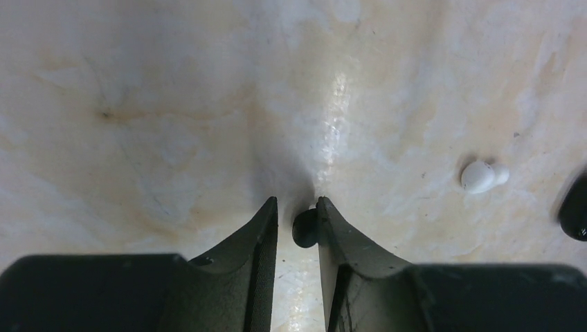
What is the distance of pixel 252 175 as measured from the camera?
5.65 inches

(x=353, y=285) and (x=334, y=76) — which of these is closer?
(x=353, y=285)

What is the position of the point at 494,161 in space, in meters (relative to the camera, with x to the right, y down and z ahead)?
(0.120, -0.003, 0.182)

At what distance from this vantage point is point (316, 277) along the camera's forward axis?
184mm

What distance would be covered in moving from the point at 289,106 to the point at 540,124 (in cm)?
15.7

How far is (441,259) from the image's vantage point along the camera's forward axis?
20.9 centimetres

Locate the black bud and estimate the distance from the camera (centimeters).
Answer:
(304, 230), 15.7 centimeters

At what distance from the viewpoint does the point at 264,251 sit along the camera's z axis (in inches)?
3.61

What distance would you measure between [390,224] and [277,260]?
0.071m

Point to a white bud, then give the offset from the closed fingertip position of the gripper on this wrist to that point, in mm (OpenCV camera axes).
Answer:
[484, 176], offset (104, -13, 17)

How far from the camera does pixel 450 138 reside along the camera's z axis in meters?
0.166

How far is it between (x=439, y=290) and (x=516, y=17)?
168 mm

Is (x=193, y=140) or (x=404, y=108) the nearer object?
(x=193, y=140)

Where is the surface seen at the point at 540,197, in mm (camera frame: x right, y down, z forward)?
(172, 22, 209)

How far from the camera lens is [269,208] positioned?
0.416ft

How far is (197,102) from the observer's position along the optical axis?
12.3 centimetres

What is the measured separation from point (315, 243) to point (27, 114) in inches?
5.37

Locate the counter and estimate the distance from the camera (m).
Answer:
(173, 124), 0.124 m

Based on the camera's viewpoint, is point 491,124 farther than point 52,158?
Yes

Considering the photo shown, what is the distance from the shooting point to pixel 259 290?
8.1 centimetres
